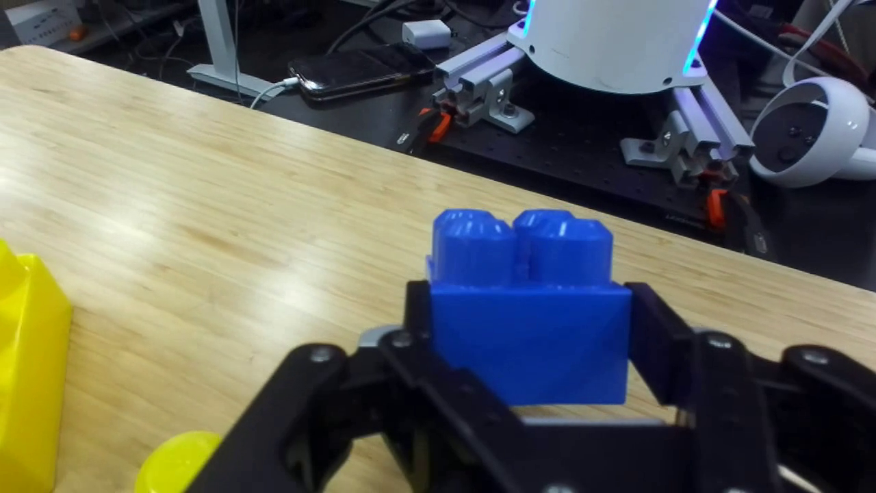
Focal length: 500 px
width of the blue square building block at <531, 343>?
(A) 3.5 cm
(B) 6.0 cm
(B)

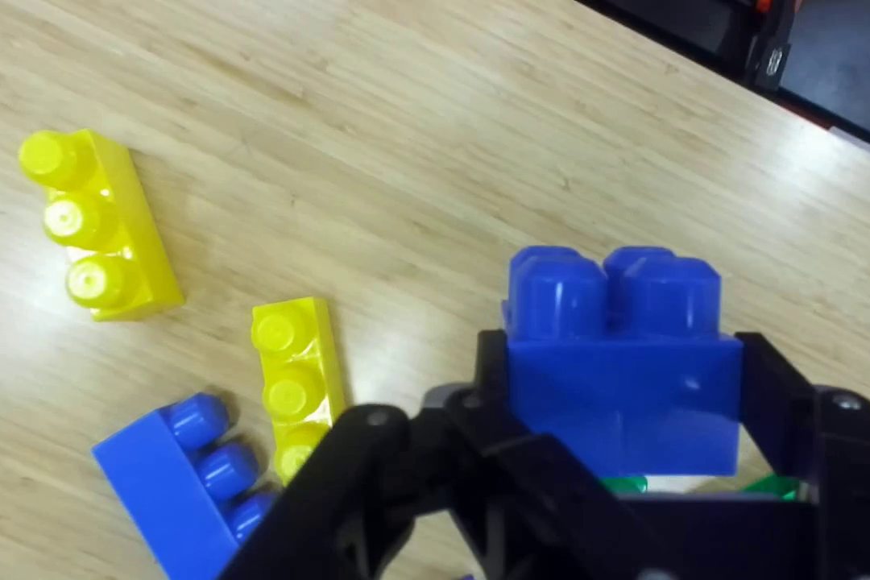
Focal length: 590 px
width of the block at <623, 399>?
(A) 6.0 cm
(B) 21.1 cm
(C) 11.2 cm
(A)

